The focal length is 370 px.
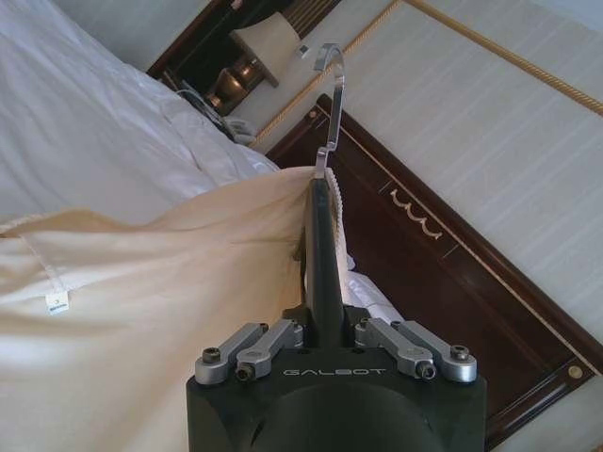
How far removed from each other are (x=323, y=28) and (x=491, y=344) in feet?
7.406

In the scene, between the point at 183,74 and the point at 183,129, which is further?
the point at 183,74

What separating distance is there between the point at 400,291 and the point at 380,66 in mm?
1402

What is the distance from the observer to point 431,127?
2.032m

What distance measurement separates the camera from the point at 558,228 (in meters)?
1.641

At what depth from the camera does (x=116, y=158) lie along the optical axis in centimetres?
67.1

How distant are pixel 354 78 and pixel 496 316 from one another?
5.306ft

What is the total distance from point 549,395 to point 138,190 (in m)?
1.643

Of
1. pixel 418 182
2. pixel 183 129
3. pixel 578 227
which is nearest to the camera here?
pixel 183 129

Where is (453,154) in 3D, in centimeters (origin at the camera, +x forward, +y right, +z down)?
(193.8, 78.8, -39.9)

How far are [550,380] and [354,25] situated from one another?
2306 millimetres

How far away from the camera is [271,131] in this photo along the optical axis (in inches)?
99.32

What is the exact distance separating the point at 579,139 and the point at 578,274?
0.633 m

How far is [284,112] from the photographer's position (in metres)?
2.507

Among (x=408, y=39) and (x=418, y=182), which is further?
(x=408, y=39)

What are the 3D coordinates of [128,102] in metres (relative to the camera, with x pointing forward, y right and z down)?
(1.041, -0.493, -0.364)

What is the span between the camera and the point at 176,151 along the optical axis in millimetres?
1052

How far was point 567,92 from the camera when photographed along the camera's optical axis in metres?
1.779

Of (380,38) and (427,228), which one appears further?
(380,38)

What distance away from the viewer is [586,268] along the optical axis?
5.103ft

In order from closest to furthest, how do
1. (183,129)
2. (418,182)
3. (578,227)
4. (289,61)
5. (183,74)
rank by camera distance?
(183,129)
(578,227)
(418,182)
(289,61)
(183,74)

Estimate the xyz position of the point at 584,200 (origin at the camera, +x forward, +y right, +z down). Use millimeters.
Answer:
(1627, 1243, -137)

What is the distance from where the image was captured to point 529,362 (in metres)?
1.505
